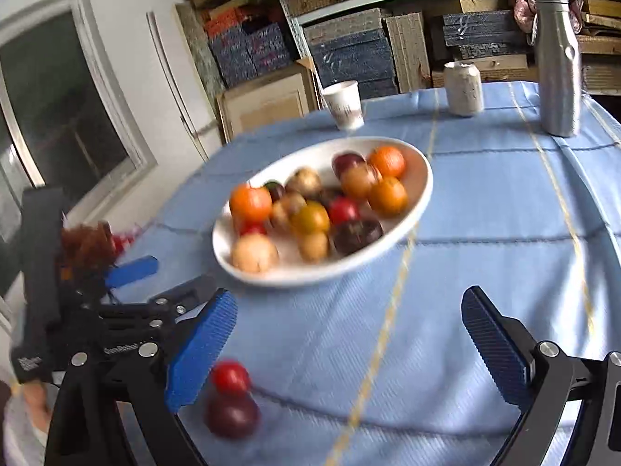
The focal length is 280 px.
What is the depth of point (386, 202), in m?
0.266
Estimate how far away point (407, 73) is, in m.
1.243
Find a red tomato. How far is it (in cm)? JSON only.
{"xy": [230, 377], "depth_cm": 16.7}
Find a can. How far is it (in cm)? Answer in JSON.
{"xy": [463, 88], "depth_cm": 41.1}
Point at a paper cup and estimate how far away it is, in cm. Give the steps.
Position in the image: (345, 109)
Opposite edges: (328, 109), (361, 104)
Size in pixels = √((361 − 328)² + (109 − 104)²) = 33 px
Actual size ≈ 6.3 cm
Distance = focal length × actual size ÷ size in pixels = 280 × 6.3 ÷ 33 = 53.5 cm
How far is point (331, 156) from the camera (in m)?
0.405
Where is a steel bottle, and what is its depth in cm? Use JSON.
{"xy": [558, 64], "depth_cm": 26.6}
